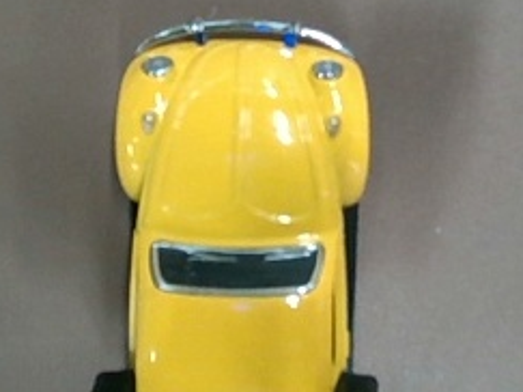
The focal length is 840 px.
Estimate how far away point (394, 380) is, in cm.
17.5
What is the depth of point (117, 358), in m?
0.173
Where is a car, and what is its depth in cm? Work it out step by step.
Pixel: (239, 126)
Edge pixels: (130, 294), (351, 294)
Size in pixels = 351 - 130 = 221 px
True size ~ 3.9 cm
Depth = focal length * true size / size in pixels = 840 * 3.9 / 221 = 14.8 cm
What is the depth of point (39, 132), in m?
0.165
